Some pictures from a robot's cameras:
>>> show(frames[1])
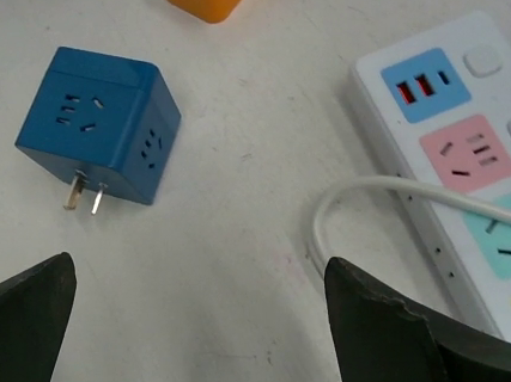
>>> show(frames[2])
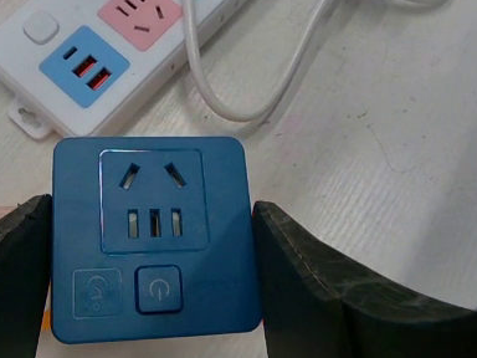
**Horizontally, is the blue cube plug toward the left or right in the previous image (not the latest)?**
left

